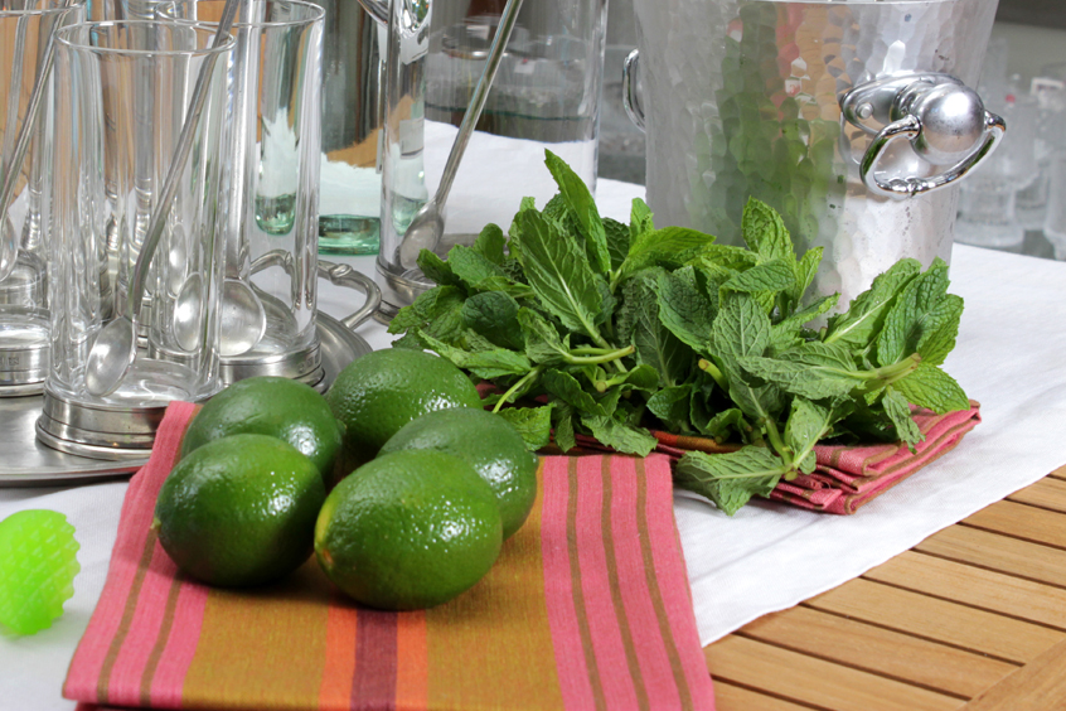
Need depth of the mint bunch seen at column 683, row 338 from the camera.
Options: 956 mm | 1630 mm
956 mm
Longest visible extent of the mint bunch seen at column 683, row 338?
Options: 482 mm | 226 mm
226 mm
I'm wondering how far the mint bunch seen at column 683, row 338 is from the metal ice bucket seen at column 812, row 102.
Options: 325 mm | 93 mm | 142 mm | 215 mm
142 mm
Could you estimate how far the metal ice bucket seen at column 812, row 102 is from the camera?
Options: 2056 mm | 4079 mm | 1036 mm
1036 mm
